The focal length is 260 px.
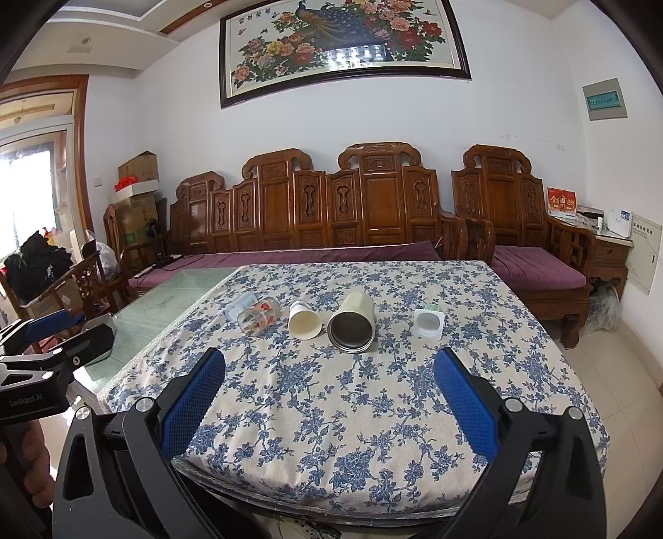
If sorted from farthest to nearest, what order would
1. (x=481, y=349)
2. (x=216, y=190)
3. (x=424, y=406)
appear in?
(x=216, y=190)
(x=481, y=349)
(x=424, y=406)

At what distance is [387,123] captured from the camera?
1.387 meters

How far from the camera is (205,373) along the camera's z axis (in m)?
0.093

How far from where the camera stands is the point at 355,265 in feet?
3.057

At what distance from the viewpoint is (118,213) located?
1.504 m

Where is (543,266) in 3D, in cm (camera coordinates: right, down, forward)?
(106.6, -6.6, 94.4)

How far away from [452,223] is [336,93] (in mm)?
1154

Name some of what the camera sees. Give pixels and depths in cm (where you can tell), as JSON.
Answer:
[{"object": "tablecloth", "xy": [373, 415], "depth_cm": 34.1}, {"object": "glass", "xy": [258, 317]}]

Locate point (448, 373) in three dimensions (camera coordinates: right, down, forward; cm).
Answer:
(5.2, 4.1, 9.8)

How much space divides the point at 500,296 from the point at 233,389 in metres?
0.699

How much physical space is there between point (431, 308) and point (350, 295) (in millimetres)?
178

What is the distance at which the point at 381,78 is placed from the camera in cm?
127.1

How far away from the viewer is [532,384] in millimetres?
314

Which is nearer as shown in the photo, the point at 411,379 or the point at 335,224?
the point at 411,379

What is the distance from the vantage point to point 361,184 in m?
1.509

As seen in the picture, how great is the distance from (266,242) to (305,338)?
4.217 feet

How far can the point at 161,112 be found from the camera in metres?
1.615

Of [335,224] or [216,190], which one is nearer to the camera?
[335,224]
